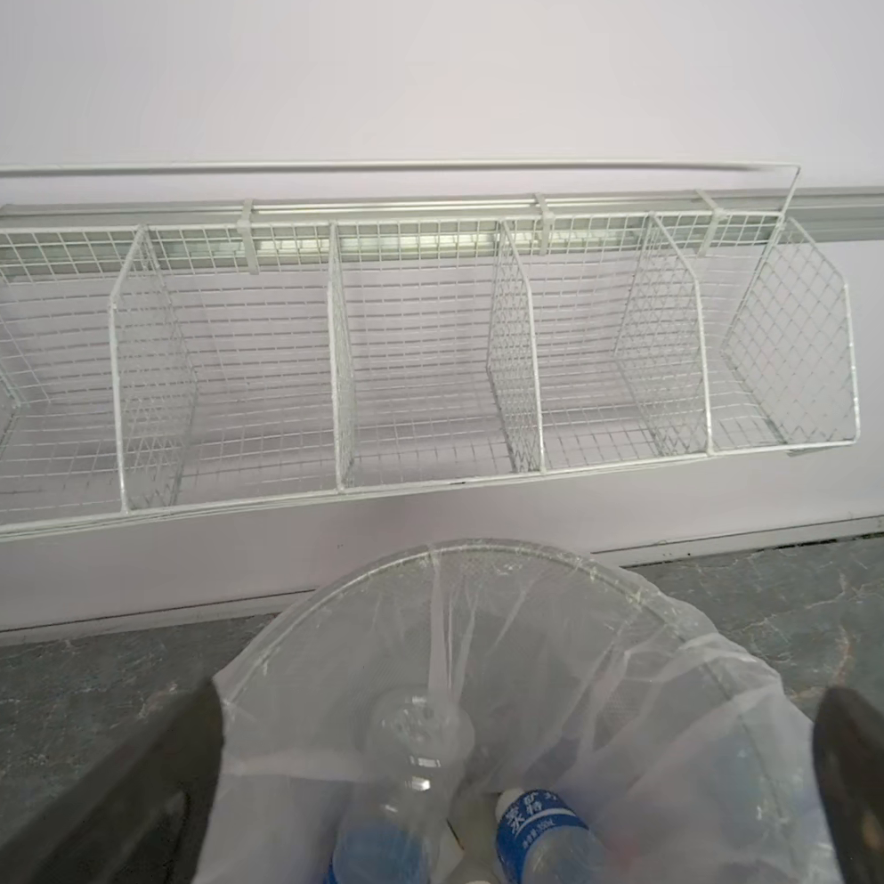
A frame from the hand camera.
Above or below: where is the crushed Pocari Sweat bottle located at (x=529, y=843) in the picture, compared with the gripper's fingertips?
In the picture, the crushed Pocari Sweat bottle located at (x=529, y=843) is below the gripper's fingertips.
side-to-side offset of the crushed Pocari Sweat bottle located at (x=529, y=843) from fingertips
I'd say 0.021 meters right.
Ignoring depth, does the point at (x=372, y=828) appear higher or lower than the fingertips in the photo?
In the photo, the point at (x=372, y=828) appears lower than the fingertips.
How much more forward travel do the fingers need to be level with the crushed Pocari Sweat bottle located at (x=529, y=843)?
Around 0.164 meters forward.
